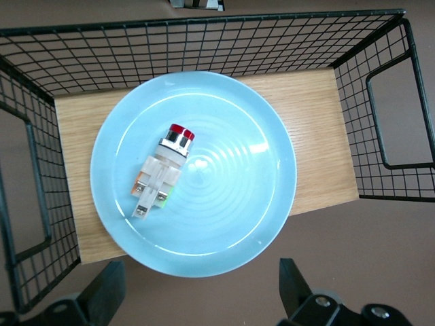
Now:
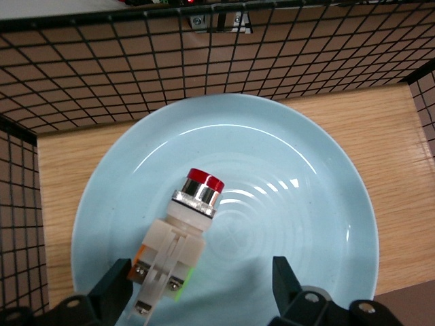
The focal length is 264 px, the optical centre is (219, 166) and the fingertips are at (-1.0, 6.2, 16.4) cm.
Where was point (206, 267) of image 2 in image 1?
[182, 192]
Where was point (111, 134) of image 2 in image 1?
[111, 97]
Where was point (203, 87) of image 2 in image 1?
[181, 66]
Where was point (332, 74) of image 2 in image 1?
[274, 59]
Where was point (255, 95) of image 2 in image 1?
[219, 73]
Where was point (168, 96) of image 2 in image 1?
[154, 71]
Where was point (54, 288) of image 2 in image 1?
[75, 205]
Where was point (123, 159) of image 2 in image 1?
[122, 116]
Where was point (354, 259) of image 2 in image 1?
[281, 190]
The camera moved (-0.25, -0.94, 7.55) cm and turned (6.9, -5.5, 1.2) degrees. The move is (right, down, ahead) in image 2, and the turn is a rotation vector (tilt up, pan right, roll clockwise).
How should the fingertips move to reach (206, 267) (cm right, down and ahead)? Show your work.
Match in image 1: (182, 192)
Lens distortion: small
Corrected for the turn = (182, 192) rotated by (-6.9, 5.5, -1.2) degrees = (208, 225)
Parallax in y = 225 - 267 = -42 px
Pixels from centre = 225 - 166 = 59 px
Depth = (focal length × move down - pixels from centre × move ahead) / parallax = (264 × (-0.94) - 59 × 7.55) / (-42) = (-248.16 - 445.45) / (-42) = -693.61 / (-42) = 16.5 cm
Right of the camera = (x - centre x) × depth / focal length = (206 - 219) × 16.5 / 264 = -0.8 cm
Down from the camera = (y - centre y) × depth / focal length = (267 - 166) × 16.5 / 264 = 6.3 cm
Offset = (right, down, depth) - fingertips = (-0.8, 6.3, 16.5) - (-1.0, 6.2, 16.4) = (0.2, 0.1, 0.1) cm
Between the fingers? yes
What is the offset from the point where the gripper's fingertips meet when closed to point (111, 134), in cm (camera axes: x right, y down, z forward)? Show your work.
Match in image 1: (111, 97)
Lens distortion: small
Corrected for the turn = (111, 97) rotated by (-6.9, 5.5, -1.2) degrees = (141, 134)
Parallax in x = 141 - 111 = 30 px
Pixels from centre = 141 - 219 = -78 px
Depth = (focal length × move right - pixels from centre × move ahead) / parallax = (264 × (-0.25) - (-78) × 7.55) / 30 = (-66 - (-588.9)) / 30 = 522.9 / 30 = 17.4 cm
Right of the camera = (x - centre x) × depth / focal length = (111 - 219) × 17.4 / 264 = -7.1 cm
Down from the camera = (y - centre y) × depth / focal length = (134 - 166) × 17.4 / 264 = -2.1 cm
Offset = (right, down, depth) - fingertips = (-7.1, -2.1, 17.4) - (-1.0, 6.2, 16.4) = (-6.1, -8.3, 1.0) cm
Between the fingers? no
